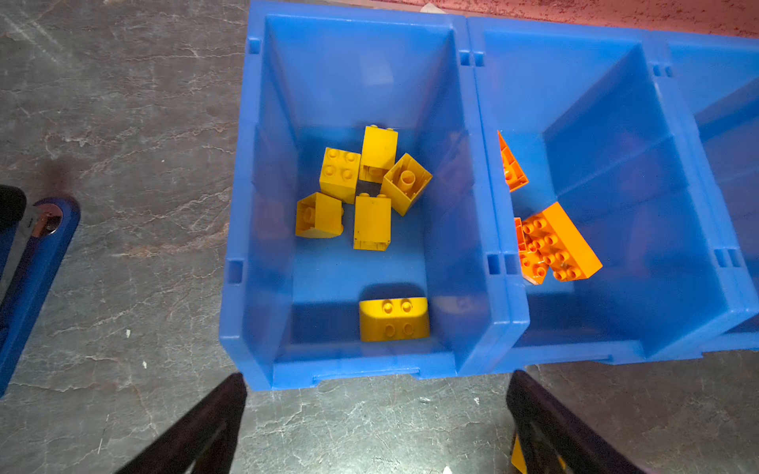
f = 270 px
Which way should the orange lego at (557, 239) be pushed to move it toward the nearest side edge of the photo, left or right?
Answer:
right
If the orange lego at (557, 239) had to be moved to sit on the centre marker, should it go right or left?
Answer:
left
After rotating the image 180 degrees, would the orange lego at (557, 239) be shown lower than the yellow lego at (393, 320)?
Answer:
yes
